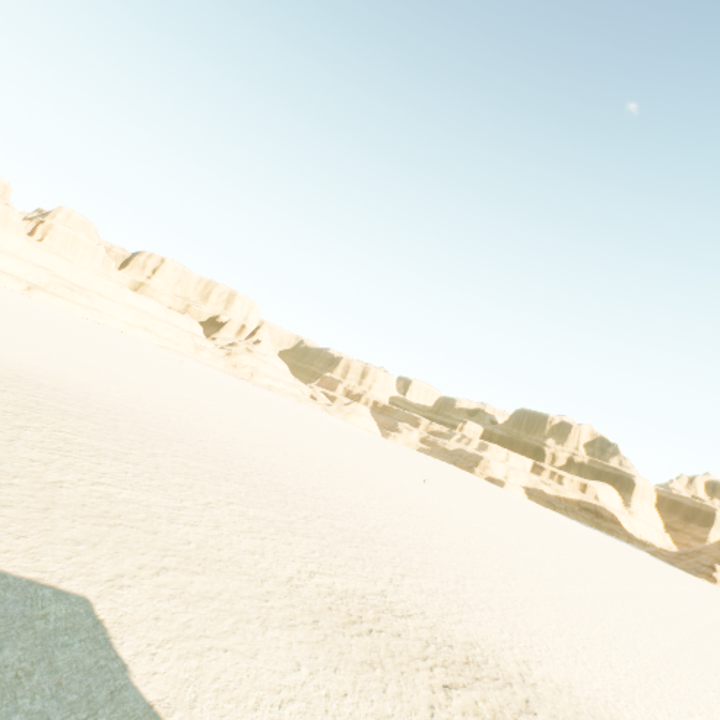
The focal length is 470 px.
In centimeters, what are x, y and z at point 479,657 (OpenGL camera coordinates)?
(251, -623, -1013)

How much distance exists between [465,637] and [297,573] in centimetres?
410

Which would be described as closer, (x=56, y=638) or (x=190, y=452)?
(x=56, y=638)

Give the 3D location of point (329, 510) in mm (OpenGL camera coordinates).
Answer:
(-1126, -5504, -17486)

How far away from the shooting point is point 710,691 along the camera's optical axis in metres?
15.0

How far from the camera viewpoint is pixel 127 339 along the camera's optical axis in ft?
232

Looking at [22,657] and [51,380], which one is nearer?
[22,657]

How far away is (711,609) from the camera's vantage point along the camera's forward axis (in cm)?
3894

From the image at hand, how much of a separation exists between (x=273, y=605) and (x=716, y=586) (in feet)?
282

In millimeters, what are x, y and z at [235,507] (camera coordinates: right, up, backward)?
(-3446, -4078, -13214)

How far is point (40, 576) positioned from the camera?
6.61 meters

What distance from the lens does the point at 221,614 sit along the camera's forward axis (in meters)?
7.59

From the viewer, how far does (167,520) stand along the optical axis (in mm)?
10319

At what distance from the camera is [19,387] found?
16.2 meters

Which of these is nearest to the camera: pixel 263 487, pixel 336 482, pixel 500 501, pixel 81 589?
pixel 81 589

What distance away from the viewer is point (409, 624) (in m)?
10.3

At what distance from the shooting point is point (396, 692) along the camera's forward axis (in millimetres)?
7501

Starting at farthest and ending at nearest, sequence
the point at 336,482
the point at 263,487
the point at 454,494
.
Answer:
the point at 454,494, the point at 336,482, the point at 263,487

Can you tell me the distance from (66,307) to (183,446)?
69.2m

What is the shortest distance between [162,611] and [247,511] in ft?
20.6

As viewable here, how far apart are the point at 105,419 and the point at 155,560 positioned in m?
10.2

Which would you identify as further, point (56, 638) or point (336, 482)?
point (336, 482)

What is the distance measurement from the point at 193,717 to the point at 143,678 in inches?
29.7
